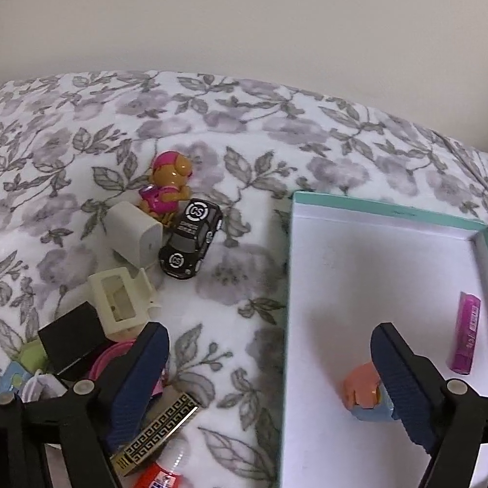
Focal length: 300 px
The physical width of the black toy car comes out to 3.4 centimetres.
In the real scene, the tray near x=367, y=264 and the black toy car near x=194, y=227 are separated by 15.3 centimetres, point to point.
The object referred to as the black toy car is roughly 6.8 centimetres long.
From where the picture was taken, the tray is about 25.9 centimetres away.
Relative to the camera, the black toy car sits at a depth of 23.1 centimetres.
